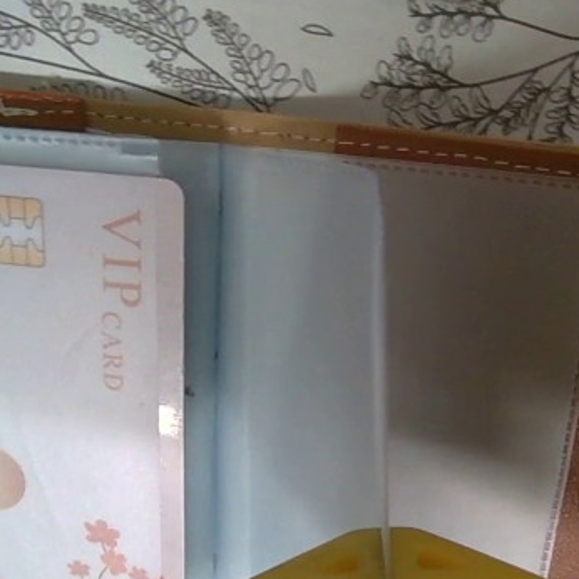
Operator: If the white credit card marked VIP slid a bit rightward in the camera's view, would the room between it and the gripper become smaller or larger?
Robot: smaller
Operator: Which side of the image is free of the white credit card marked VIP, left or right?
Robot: right
